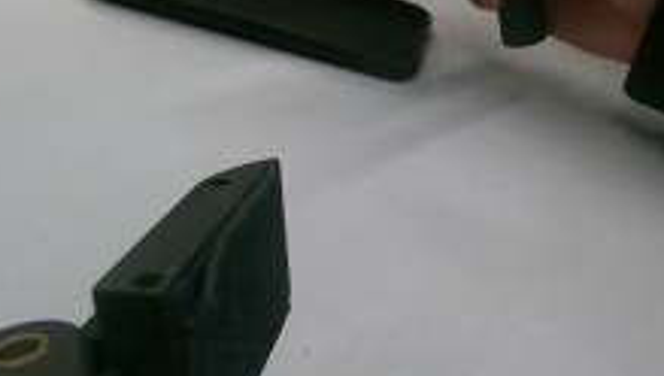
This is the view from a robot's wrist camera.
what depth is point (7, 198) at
227mm.

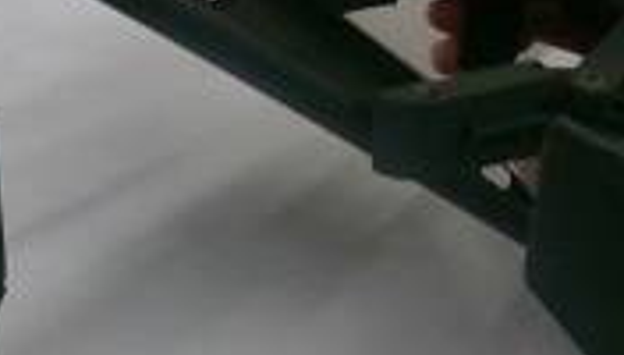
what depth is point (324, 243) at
282mm.

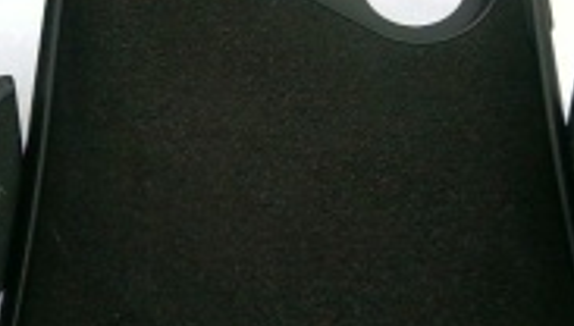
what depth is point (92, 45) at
94mm.

